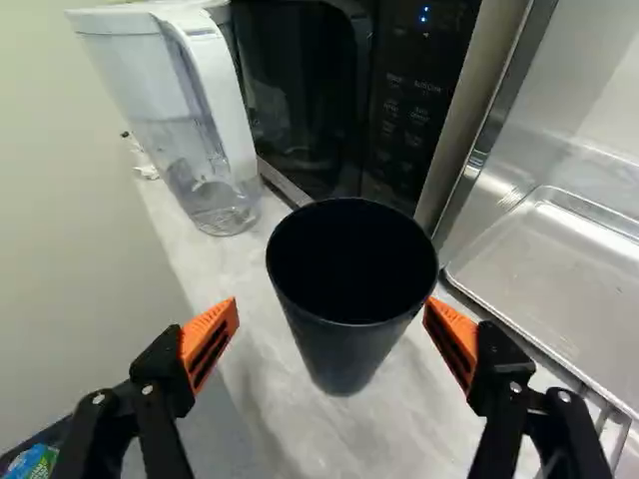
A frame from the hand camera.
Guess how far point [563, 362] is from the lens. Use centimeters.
22.2 centimeters.
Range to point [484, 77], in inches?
4.9 inches.
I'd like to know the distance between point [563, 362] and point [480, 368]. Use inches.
7.7 inches.
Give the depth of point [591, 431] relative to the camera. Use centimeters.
8.3 centimeters.
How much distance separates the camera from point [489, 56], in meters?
0.118 meters.
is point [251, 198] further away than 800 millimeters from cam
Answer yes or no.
No.
